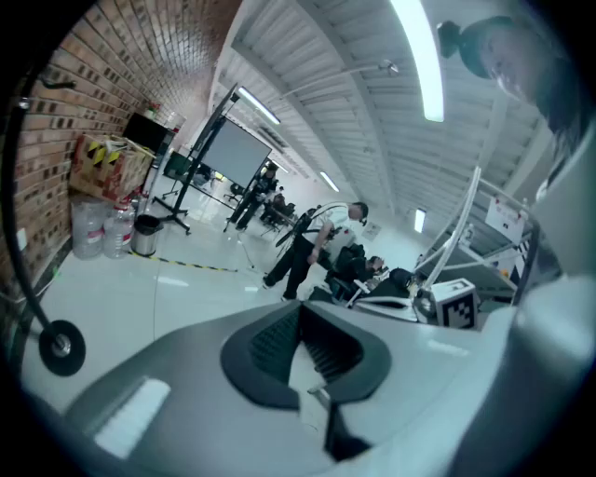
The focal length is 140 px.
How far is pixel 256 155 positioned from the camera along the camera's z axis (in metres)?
2.34

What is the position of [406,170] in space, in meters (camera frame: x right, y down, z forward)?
(2.120, -1.316, 2.237)

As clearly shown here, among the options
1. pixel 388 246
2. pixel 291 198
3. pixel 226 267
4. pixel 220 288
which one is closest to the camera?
pixel 220 288

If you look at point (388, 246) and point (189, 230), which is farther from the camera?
point (388, 246)

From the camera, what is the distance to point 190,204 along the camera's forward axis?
2248 mm

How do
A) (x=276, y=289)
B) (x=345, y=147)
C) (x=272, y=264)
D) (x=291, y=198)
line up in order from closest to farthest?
(x=276, y=289) < (x=272, y=264) < (x=345, y=147) < (x=291, y=198)

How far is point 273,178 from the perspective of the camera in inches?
106.11

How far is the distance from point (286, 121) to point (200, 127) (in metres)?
3.05

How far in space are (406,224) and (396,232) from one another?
396 mm

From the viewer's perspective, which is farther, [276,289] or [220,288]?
[276,289]

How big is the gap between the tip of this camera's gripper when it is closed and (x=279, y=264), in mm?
1680

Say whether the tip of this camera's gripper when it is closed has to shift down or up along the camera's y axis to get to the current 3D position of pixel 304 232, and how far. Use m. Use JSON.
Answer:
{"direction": "up", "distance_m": 0.096}

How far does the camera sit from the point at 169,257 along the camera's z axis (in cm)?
107.5

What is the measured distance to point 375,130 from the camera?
1.81 meters

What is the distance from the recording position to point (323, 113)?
220.8 centimetres

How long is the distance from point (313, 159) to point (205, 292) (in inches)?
178.03

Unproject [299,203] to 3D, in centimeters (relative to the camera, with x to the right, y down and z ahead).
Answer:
(-0.2, -111.6, 469.6)

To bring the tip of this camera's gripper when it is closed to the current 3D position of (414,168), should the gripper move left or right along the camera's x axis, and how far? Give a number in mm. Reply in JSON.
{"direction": "right", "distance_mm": 2147}

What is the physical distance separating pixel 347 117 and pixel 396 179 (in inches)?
67.89

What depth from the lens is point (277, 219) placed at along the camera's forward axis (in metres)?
4.24

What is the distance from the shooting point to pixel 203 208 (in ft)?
8.23

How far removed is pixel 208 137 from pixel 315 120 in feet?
7.71

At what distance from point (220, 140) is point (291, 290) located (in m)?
2.85

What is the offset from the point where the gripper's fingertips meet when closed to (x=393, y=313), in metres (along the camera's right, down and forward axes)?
(0.119, 0.051, 0.045)

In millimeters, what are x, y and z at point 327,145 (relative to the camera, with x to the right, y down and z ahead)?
(671, -2185, 3013)

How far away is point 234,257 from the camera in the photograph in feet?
6.19
